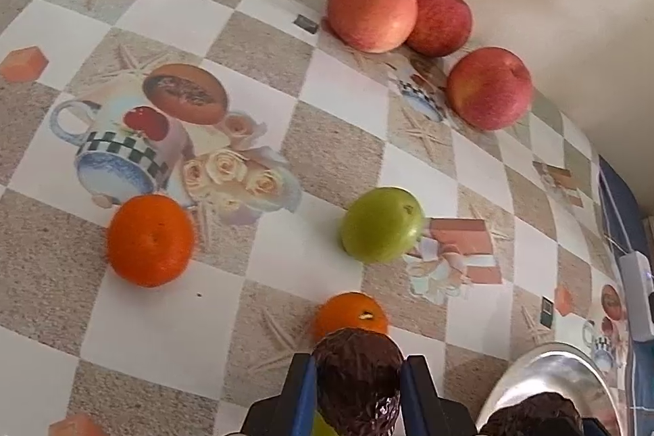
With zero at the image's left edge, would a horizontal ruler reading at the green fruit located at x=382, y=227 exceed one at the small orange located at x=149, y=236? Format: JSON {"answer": "yes"}
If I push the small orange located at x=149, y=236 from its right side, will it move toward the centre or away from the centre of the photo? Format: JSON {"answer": "away from the centre"}
